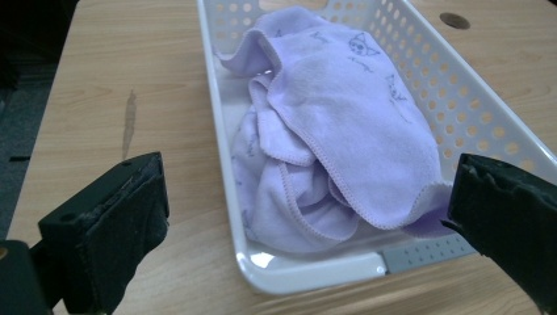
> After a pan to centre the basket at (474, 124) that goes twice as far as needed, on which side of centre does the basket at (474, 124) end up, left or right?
left
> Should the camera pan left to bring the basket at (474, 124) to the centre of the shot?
no
